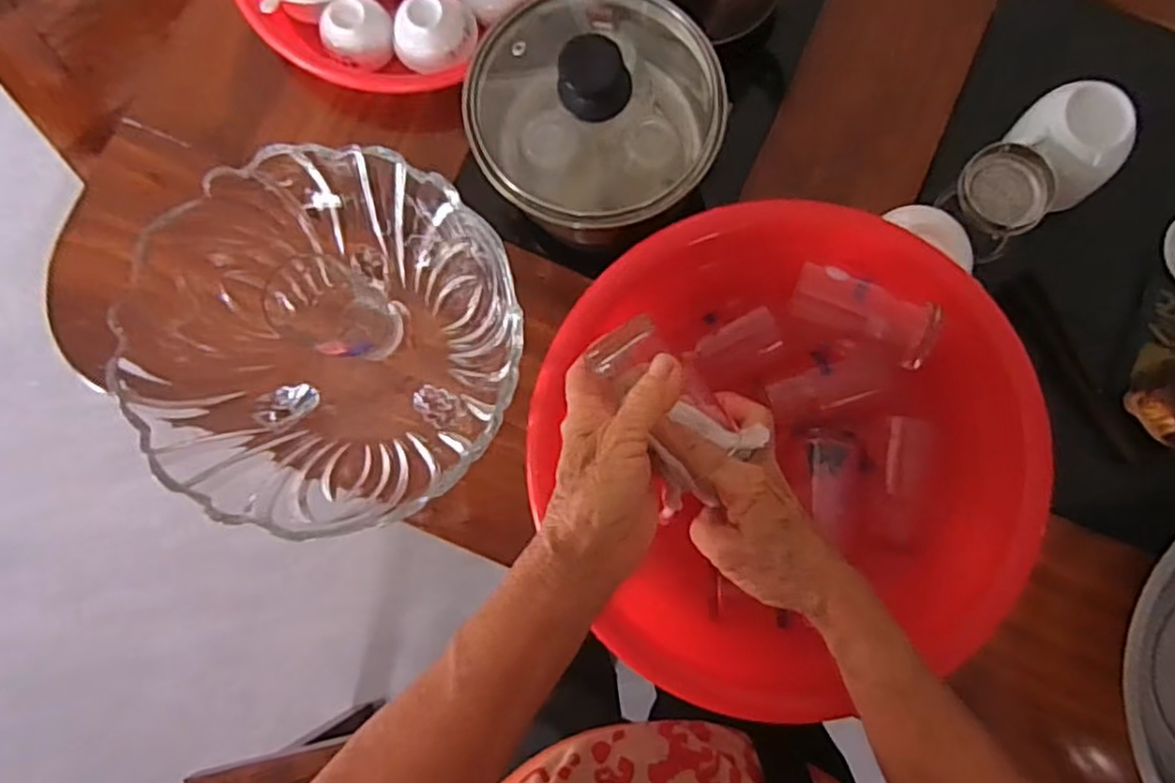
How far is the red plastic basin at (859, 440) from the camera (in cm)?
46.3
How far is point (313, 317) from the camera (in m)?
0.414
